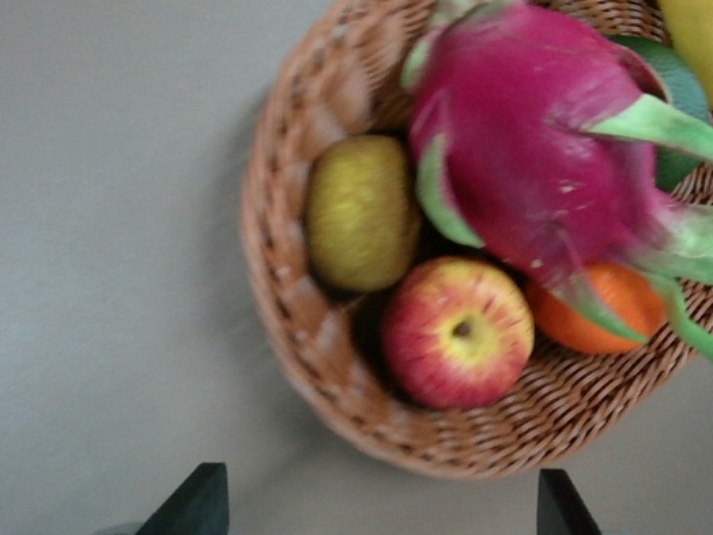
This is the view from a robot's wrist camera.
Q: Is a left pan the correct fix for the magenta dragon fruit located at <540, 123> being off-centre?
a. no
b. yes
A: a.
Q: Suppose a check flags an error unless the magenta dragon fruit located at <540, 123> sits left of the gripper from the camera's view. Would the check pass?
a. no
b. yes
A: a.
